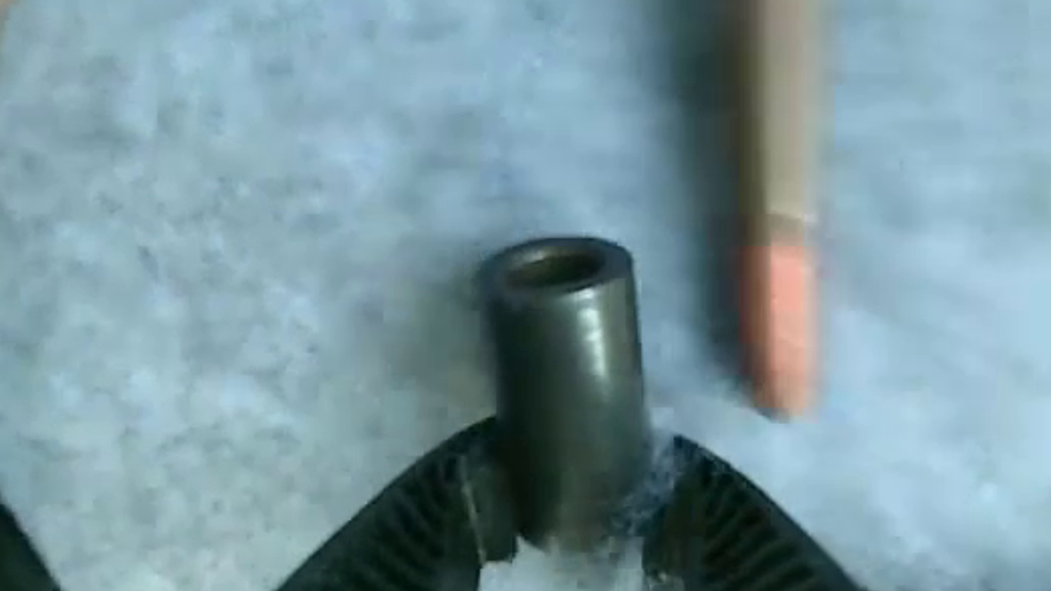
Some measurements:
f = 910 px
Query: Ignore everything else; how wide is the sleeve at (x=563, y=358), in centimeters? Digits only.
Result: 1.7
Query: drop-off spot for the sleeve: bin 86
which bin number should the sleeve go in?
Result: the sleeve should go in bin 86.
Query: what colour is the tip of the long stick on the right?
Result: the tip is a pinkish orange.
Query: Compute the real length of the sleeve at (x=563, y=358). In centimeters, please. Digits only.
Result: 3.7
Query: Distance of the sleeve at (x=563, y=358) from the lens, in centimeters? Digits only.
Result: 9.9
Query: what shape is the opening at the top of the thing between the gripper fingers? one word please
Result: round
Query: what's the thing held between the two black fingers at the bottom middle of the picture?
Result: it's a short hollow metal tube, like a sleeve.
